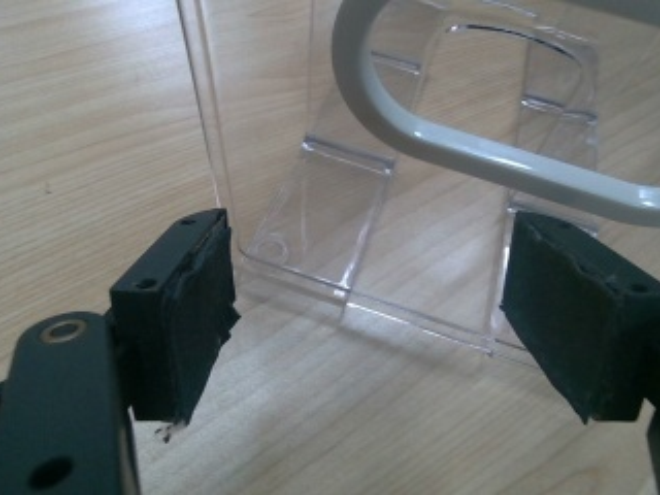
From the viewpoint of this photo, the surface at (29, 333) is 2.8 in away.
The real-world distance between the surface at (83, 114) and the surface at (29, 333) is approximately 7.3 in.
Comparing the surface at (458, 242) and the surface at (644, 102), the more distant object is the surface at (644, 102).
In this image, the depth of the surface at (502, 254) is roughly 7.6 in.
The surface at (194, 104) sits 9.1 in from the camera.
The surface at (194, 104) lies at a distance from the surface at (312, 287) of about 4.7 in.
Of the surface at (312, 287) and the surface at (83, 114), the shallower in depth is the surface at (312, 287).
